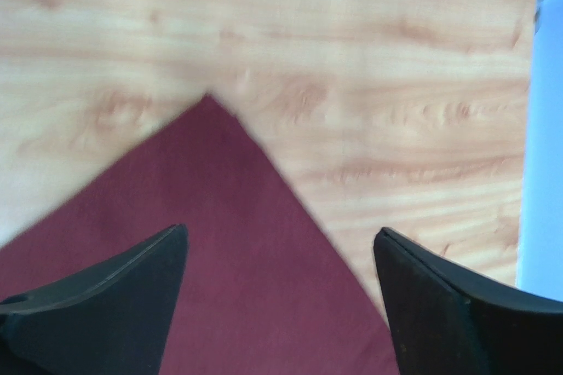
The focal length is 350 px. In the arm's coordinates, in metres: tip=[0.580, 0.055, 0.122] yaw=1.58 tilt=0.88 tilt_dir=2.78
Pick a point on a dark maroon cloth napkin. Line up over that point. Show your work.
Dark maroon cloth napkin: at (280, 328)
Spot straight below the gripper: (224, 208)
Gap right in the image ≈ 0.042 m
Gap up in the image ≈ -0.095 m
Image right, in the arm's axes = (cos(yaw), sin(yaw)) = (cos(1.58), sin(1.58)) = (-0.009, 1.000)
Image up, in the arm's axes = (-sin(yaw), cos(yaw)) = (-1.000, -0.009)
Move = gap right * image right + gap up * image up = 0.042 * (-0.009, 1.000) + (-0.095) * (-1.000, -0.009) = (0.095, 0.043) m
Target = tip + move = (0.580, 0.055) + (0.095, 0.043) = (0.675, 0.098) m
Length of the move = sqrt(0.095^2 + 0.043^2) = 0.104 m
Already lined up (within 0.02 m)? 0.104 >= 0.02, so no
